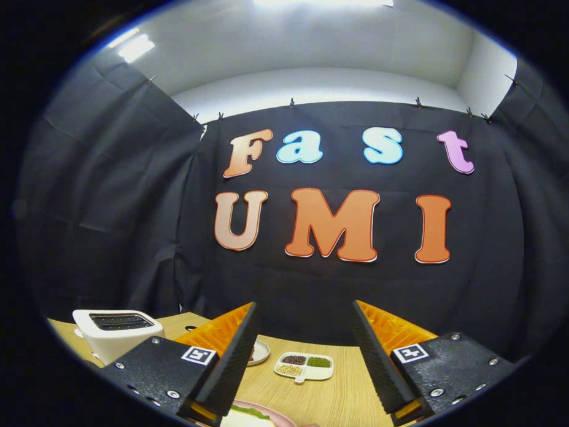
Quick one: depth of the spot at pixel (340, 143)? In inches, please.

~35.3 inches

please estimate depth for the spot at pixel (255, 85)
In inches, please.

~56.7 inches

I want to know how far the spot at pixel (201, 215) is from the spot at pixel (320, 169). In inches, please.

~28.7 inches

